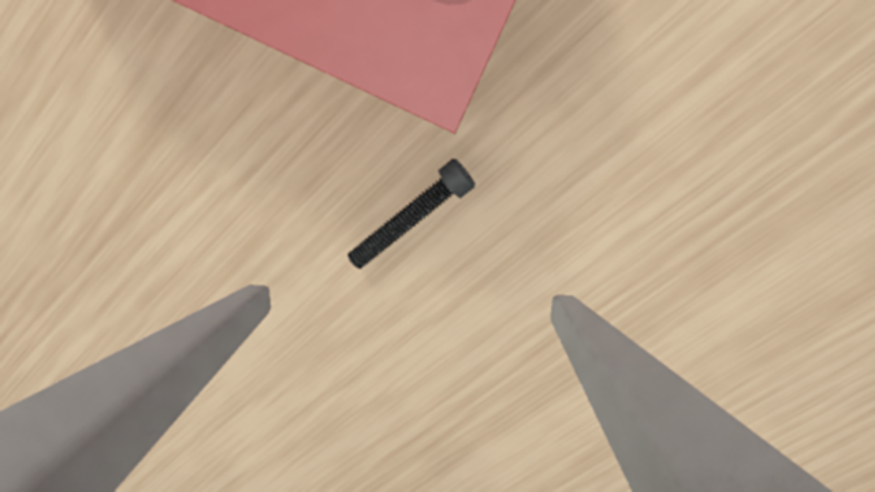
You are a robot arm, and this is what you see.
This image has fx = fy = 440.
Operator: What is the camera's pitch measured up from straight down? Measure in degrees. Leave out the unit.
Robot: 20
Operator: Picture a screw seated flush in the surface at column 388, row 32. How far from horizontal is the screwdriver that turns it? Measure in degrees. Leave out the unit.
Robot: 90
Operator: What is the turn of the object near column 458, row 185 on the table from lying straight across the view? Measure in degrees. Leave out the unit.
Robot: 40
